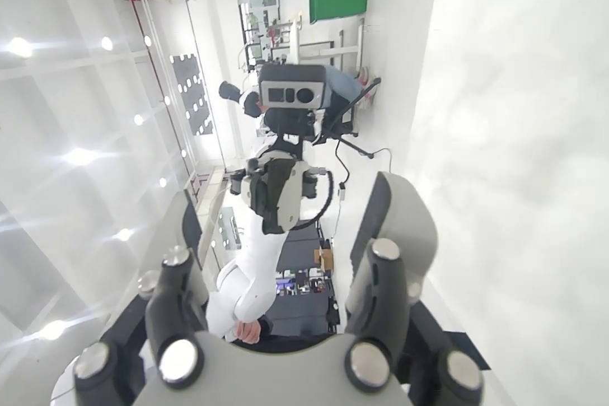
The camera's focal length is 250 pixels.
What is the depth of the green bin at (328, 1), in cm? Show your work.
Real size ≈ 49.8 cm
Edge pixels: (309, 5), (367, 3)
Size in the image = sqrt((367 - 309)^2 + (5 - 3)^2) = 58 px
Distance = focal length * real size / size in the image = 250 * 49.8 / 58 = 214.7 cm
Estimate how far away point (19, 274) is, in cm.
344.4
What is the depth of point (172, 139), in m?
6.633
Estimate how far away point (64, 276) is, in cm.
365.0
